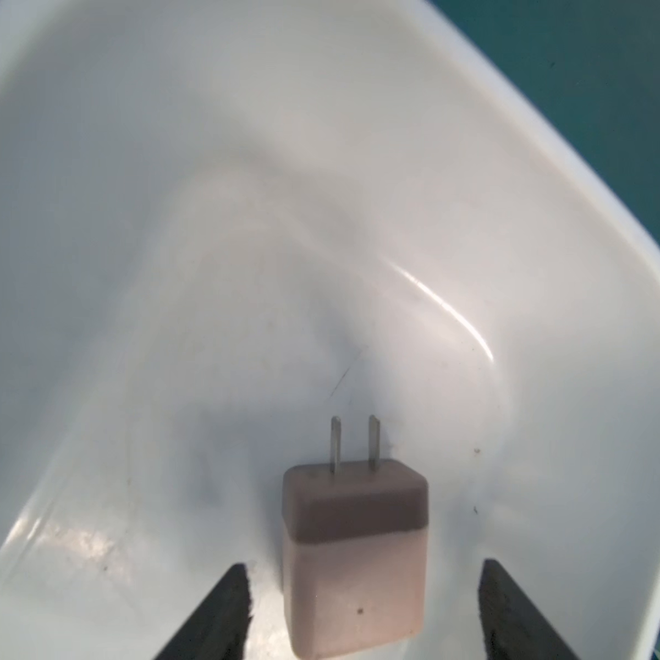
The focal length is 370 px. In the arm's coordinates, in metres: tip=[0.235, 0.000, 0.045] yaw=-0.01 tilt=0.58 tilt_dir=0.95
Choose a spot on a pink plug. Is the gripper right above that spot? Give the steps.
Pink plug: at (355, 548)
Where the gripper would land: (363, 555)
Offset right in the picture ≈ -0.002 m
Offset up in the picture ≈ 0.002 m
Picture right, in the arm's axes = (cos(yaw), sin(yaw)) = (cos(-0.01), sin(-0.01)) = (1.000, -0.010)
Picture up, in the arm's axes = (-sin(yaw), cos(yaw)) = (0.010, 1.000)
Move = offset right * picture right + offset up * picture up = -0.002 * (1.000, -0.010) + 0.002 * (0.010, 1.000) = (-0.002, 0.002) m
Target = tip + move = (0.235, 0.000) + (-0.002, 0.002) = (0.233, 0.002) m
Distance to move = sqrt((-0.002)^2 + 0.002^2) = 0.003 m
Lined up (within 0.02 m)? 0.003 < 0.02, so yes
